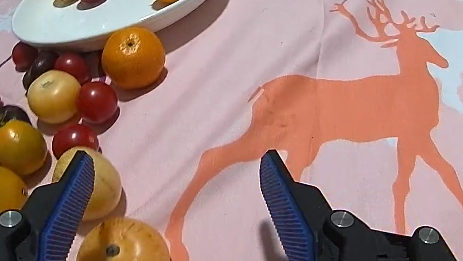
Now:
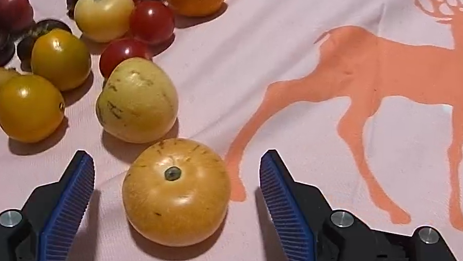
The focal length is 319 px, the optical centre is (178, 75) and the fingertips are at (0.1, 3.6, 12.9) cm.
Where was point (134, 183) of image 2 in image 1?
[82, 260]
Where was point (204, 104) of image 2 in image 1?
[147, 178]
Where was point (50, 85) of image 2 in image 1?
[12, 173]
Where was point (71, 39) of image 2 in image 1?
[25, 128]
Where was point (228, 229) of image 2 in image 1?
out of view
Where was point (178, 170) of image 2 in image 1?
[117, 247]
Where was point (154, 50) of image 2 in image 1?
[101, 128]
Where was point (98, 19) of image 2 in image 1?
[48, 104]
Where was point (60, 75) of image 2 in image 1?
[19, 163]
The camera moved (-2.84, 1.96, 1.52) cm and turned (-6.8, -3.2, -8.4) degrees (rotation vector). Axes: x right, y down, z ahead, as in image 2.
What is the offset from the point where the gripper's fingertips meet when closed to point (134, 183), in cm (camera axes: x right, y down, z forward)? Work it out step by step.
In image 1: (82, 260)
Lens distortion: too large to triangulate
Depth ≈ 11.2 cm
Right of the camera ≈ -1.6 cm
Down from the camera ≈ 4.0 cm
Offset = (right, down, depth) - fingertips = (-1.6, 4.0, 11.2) - (0.1, 3.6, 12.9) = (-1.7, 0.4, -1.7) cm
Would closing now pinch that exact spot? yes
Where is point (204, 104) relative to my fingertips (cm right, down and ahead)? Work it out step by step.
In image 1: (147, 178)
Lens distortion: small
Without the rotation = (147, 178) rotated by (6.8, 3.2, 8.4) degrees = (154, 133)
Parallax in x = 154 - 204 = -50 px
Pixels from centre = 154 - 178 = -24 px
Depth = (focal length · move right - pixels from centre · move ahead) / parallax = (319 · (-2.84) - (-24) · 1.52) / (-50) = (-905.96 - (-36.48)) / (-50) = -869.48 / (-50) = 17.4 cm
Right of the camera = (x - centre x) · depth / focal length = (204 - 178) · 17.4 / 319 = 1.4 cm
Down from the camera = (y - centre y) · depth / focal length = (104 - 75) · 17.4 / 319 = 1.6 cm
Offset = (right, down, depth) - fingertips = (1.4, 1.6, 17.4) - (0.1, 3.6, 12.9) = (1.3, -2.0, 4.5) cm
Would closing now pinch that exact spot? no
